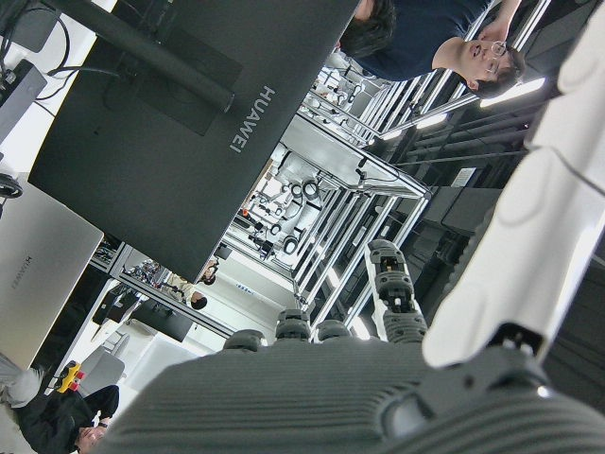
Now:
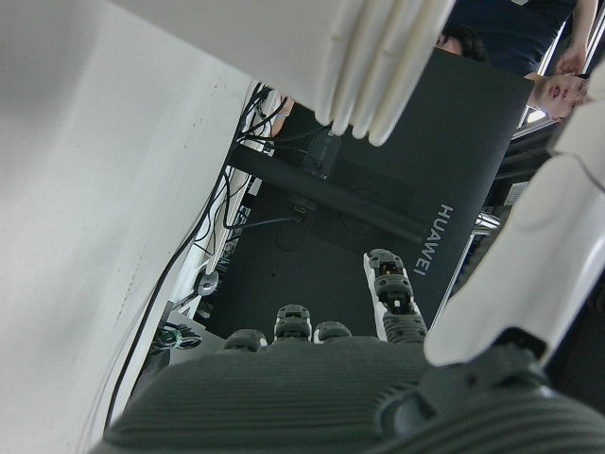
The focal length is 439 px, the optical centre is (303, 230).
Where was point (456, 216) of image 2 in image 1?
[277, 100]
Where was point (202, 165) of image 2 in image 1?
out of view
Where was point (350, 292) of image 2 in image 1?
[168, 159]
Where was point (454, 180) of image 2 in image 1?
[280, 64]
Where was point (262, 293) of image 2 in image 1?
[85, 150]
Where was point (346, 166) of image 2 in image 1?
[181, 35]
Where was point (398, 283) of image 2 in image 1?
moved
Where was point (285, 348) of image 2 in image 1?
on the gripper
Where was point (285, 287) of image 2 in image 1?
[108, 146]
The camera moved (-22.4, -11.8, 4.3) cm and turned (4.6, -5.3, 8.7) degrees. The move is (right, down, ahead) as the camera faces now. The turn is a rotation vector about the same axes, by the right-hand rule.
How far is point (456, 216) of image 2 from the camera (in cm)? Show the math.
Same point in image 1: (277, 100)
Lens distortion: small
Corrected for the turn = (277, 100) rotated by (-4.6, 5.3, -8.7) degrees = (301, 140)
Parallax in x = 301 - 456 = -155 px
Pixels from centre = 301 - 303 = -2 px
Depth = (focal length * move right - pixels from centre * move ahead) / parallax = (439 * (-22.4) - (-2) * 4.3) / (-155) = (-9833.6 - (-8.6)) / (-155) = -9825 / (-155) = 63.4 cm
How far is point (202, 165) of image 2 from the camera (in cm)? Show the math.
Same point in image 1: out of view, so can't triangulate
Depth ≈ 42.8 cm
